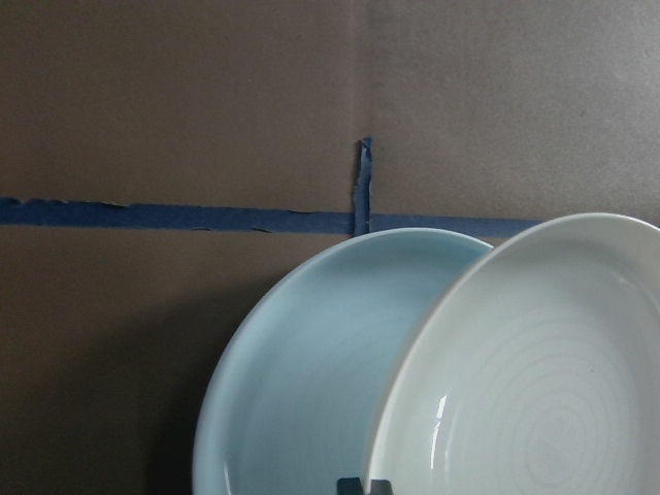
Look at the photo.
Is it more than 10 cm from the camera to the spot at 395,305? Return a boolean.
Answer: true
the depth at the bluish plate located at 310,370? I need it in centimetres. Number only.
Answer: 19.8
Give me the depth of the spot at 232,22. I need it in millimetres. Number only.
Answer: 194
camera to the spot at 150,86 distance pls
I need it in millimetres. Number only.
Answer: 183
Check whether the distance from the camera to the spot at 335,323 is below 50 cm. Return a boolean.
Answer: true
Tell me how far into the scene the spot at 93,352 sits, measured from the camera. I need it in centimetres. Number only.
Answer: 17.6
